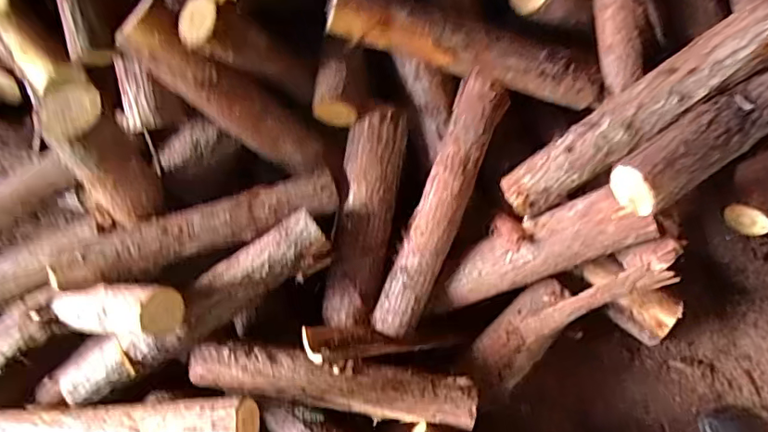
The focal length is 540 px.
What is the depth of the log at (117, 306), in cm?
90.6
